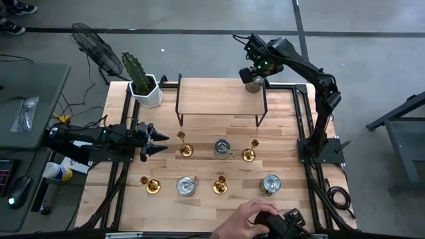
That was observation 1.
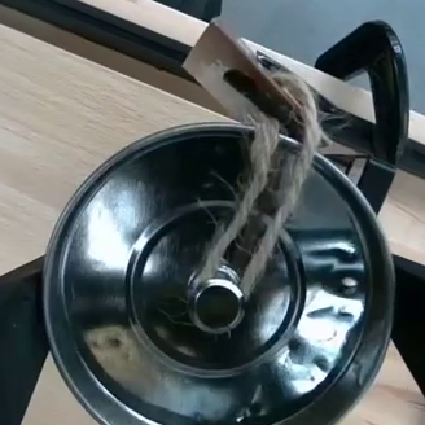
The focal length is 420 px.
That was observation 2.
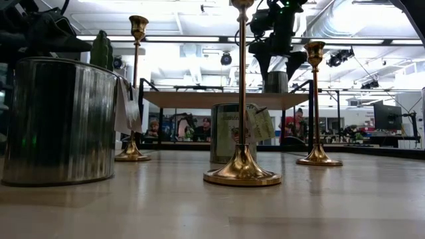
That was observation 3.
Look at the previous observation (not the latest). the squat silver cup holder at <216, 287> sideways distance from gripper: left 0.5 cm
